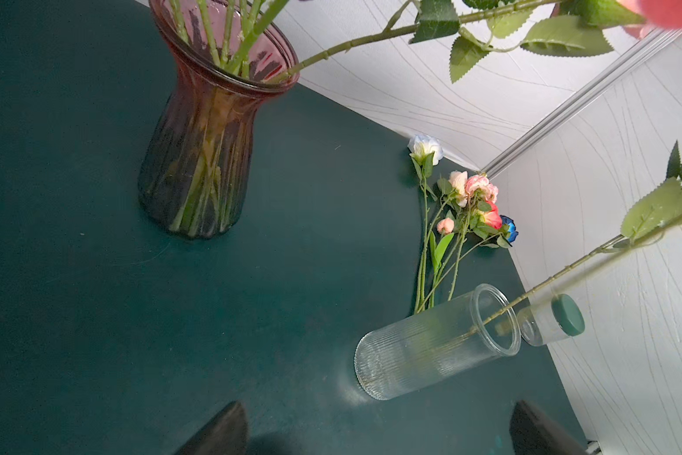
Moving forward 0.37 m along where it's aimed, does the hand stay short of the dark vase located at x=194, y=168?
No.
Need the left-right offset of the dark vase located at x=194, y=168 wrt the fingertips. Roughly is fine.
Around 7 in left.
